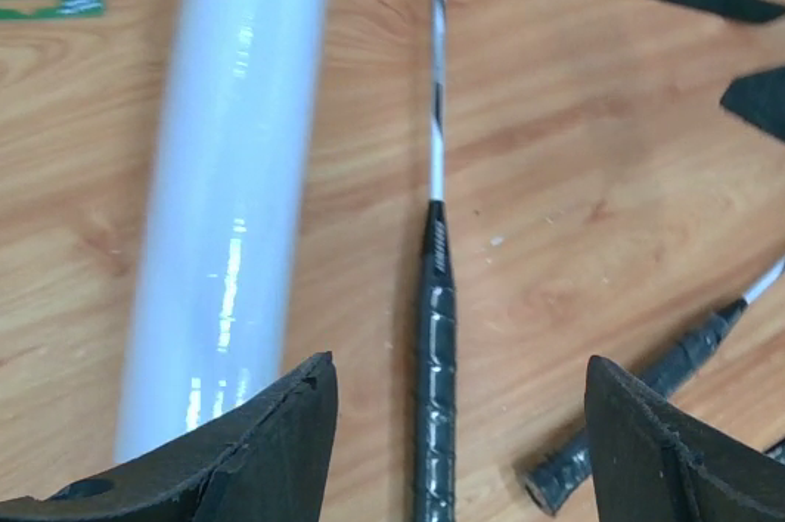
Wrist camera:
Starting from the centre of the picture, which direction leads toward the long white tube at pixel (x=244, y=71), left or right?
Left
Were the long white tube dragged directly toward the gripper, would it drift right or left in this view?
Right
